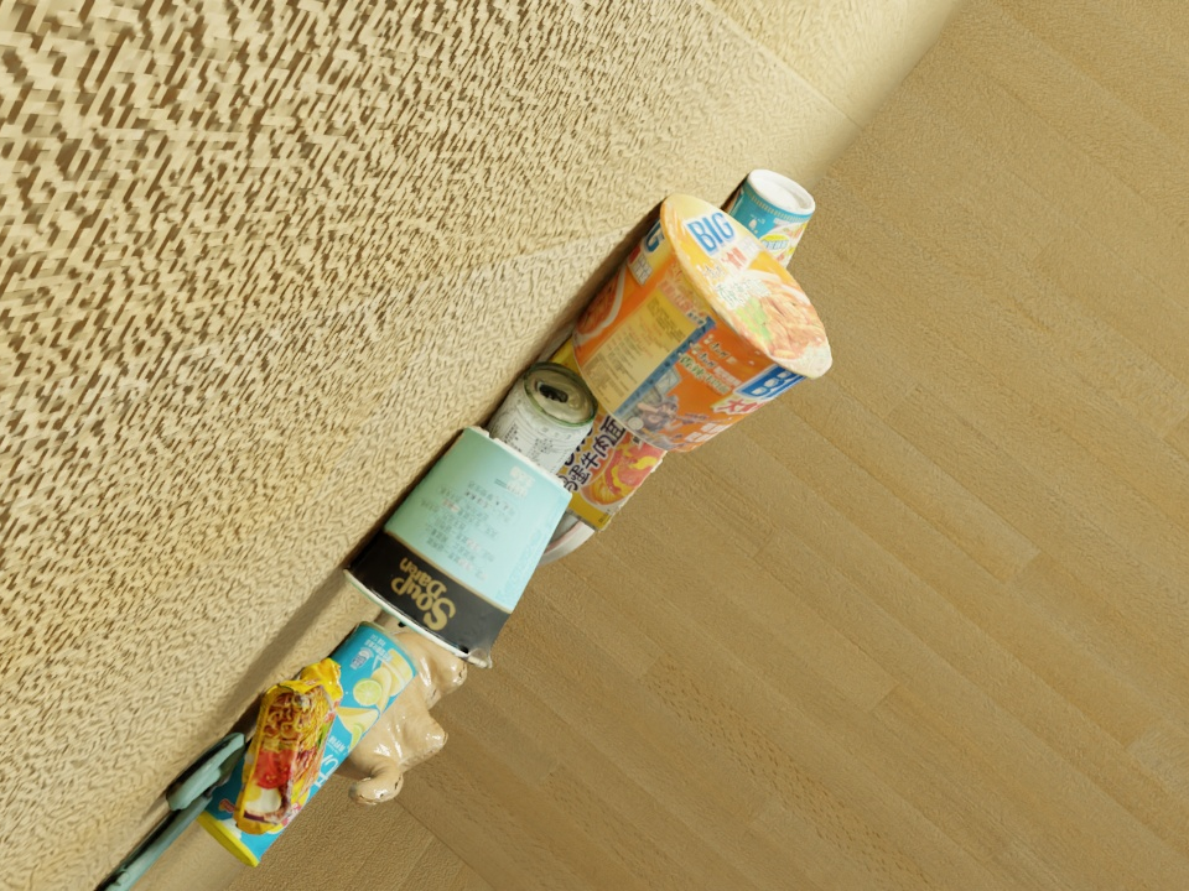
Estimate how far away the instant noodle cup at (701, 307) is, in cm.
75.5
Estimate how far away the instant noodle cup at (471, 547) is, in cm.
69.6
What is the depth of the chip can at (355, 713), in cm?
95.4
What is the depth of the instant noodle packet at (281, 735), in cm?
83.9
